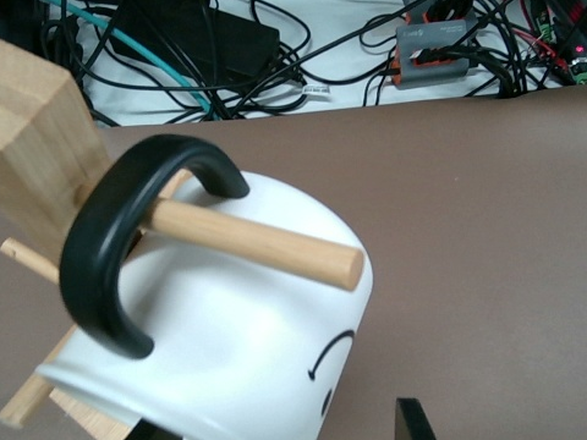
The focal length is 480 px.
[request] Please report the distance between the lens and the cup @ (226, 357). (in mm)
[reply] 130 millimetres.
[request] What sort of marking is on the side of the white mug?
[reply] It has black curved lines on it, like part of a simple drawn face.
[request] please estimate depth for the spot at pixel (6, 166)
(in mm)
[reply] 107 millimetres.
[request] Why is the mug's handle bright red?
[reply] It isn't red; the handle is black.
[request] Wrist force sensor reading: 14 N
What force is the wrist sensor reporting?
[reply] The wrist sensor is reporting a force of 14 N.
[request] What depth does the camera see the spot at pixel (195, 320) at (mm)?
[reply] 133 millimetres.
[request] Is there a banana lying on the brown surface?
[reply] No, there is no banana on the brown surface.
